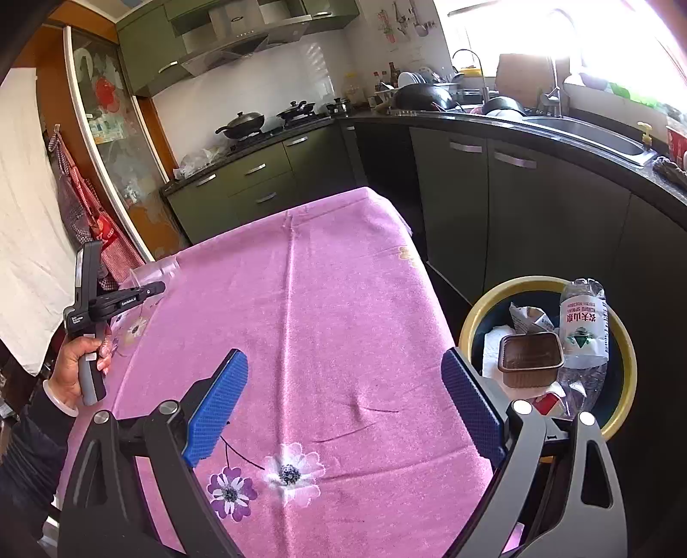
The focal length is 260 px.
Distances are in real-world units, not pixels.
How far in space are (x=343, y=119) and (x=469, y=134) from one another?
3.531 ft

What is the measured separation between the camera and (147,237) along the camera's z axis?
3.740ft

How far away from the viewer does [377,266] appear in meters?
0.308

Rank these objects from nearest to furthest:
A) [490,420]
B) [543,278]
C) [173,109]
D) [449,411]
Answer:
[490,420] < [449,411] < [543,278] < [173,109]

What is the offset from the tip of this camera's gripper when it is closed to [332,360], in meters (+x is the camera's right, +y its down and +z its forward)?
(-0.009, 0.031, 0.095)

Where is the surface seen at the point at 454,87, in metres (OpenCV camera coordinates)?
(0.566, -0.988, 0.972)

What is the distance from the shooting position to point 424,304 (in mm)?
244

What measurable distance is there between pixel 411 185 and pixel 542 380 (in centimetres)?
101.2

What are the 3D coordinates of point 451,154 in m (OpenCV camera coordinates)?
(0.340, -0.398, 0.699)

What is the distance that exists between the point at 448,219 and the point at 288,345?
84.1cm

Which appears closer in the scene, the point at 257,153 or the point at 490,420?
the point at 490,420

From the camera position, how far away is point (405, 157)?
38.77 inches

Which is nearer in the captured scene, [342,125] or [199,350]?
[199,350]

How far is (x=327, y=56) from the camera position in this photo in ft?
5.244

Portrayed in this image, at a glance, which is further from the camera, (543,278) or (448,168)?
(448,168)

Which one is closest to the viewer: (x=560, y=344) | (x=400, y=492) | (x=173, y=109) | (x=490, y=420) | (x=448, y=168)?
(x=490, y=420)

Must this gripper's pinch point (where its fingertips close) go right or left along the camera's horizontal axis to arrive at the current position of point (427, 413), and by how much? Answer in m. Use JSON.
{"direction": "right", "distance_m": 0.060}

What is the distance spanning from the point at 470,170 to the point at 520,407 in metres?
0.763

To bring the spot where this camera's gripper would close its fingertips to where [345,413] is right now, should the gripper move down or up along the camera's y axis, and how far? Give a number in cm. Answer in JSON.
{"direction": "down", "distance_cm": 6.2}

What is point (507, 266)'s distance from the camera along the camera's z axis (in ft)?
2.209

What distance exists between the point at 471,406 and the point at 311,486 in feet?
0.439

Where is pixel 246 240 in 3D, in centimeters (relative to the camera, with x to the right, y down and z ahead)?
(-16.9, -7.7, 44.3)

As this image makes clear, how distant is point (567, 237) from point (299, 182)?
5.259 feet

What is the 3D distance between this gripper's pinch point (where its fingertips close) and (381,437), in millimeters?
83

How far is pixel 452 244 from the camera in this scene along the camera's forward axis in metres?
0.952

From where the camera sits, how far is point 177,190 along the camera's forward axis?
144.0cm

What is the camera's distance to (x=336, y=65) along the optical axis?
1662mm
